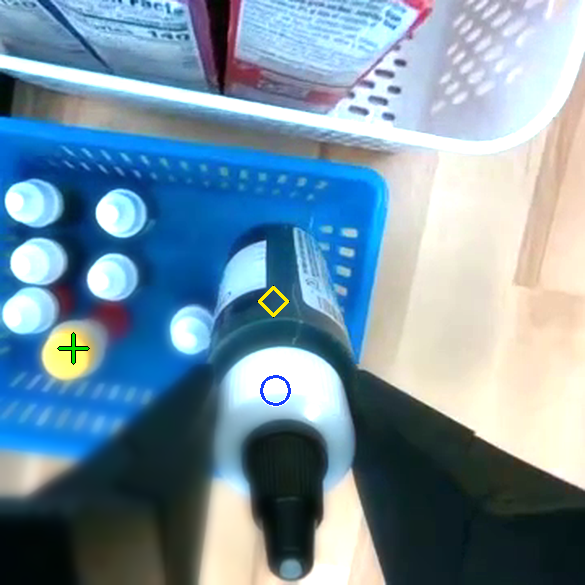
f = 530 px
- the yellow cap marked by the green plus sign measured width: 1.6 cm
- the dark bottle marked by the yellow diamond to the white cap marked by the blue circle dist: 2.9 cm
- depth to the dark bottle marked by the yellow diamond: 11.9 cm
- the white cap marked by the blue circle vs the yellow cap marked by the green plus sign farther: The yellow cap
